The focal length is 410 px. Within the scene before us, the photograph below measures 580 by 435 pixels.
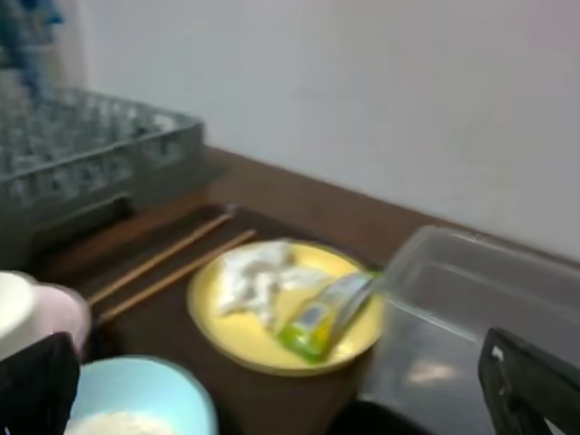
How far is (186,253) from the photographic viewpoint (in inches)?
18.60

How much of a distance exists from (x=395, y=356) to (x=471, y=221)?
1.222ft

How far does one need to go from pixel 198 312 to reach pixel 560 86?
19.17 inches

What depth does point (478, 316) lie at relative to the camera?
362mm

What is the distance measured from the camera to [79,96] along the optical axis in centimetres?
78.3

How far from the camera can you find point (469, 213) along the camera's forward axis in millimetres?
600

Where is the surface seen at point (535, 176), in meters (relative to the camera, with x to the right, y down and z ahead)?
(0.316, -0.053, 0.539)

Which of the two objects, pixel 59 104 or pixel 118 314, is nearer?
pixel 118 314

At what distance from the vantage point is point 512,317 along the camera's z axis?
349mm

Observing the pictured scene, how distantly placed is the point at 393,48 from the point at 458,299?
38.2cm

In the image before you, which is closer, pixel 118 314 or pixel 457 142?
pixel 118 314

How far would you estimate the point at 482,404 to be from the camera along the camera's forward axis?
26.6 cm

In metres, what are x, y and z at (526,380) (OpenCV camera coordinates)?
(0.046, 0.032, 0.081)

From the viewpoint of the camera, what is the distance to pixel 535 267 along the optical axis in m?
0.328

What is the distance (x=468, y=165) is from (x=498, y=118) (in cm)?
7.1

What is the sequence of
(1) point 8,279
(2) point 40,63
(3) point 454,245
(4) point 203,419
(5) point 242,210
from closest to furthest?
(4) point 203,419 → (1) point 8,279 → (3) point 454,245 → (5) point 242,210 → (2) point 40,63

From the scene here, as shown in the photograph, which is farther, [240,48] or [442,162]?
[240,48]

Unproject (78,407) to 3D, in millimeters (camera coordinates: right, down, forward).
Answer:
(-140, 126, 262)

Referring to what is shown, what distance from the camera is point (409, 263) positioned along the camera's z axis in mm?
319

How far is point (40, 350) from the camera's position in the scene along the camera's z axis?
8.1cm

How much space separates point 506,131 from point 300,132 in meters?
0.318

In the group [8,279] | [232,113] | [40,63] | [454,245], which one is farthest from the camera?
[40,63]

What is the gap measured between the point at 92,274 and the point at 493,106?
529mm
